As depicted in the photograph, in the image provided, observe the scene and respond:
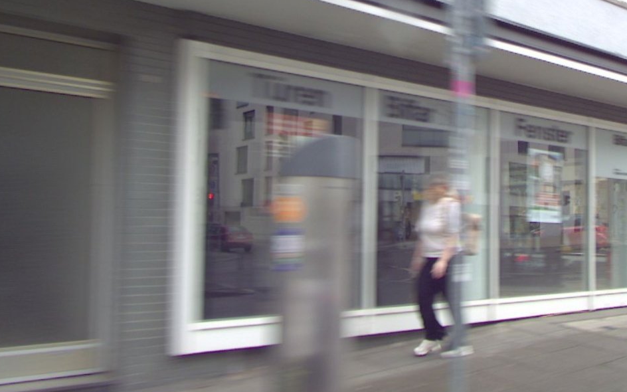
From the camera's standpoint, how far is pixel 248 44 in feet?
18.7

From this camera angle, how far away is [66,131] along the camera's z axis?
5.27 meters

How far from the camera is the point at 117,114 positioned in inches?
214

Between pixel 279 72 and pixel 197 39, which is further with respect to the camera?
pixel 279 72

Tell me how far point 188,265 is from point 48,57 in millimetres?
1830

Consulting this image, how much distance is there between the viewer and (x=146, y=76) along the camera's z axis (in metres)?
5.29

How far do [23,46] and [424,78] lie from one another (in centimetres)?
368

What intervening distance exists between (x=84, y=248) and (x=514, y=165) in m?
6.88

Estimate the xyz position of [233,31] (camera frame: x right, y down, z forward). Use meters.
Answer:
(-0.65, -1.33, 5.65)

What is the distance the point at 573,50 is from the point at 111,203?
15.7 ft

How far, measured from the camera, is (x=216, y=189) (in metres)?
32.9

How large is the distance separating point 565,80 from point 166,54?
4709 millimetres

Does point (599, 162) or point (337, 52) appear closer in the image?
point (337, 52)

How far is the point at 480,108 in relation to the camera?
24.1 feet

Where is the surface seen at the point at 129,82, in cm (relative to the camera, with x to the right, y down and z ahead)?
(-139, -83, 521)

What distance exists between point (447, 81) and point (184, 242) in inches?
130

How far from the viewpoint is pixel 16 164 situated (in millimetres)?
5085

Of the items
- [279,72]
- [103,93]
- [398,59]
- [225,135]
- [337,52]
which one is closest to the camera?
[103,93]

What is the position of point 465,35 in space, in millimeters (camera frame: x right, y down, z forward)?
(993, -1002, 4203)

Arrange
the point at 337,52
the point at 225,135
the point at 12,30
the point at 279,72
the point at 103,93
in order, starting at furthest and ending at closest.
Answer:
the point at 225,135, the point at 337,52, the point at 279,72, the point at 103,93, the point at 12,30

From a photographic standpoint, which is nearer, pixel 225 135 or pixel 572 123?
pixel 572 123

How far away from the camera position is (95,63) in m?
5.37

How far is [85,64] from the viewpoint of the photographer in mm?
5340
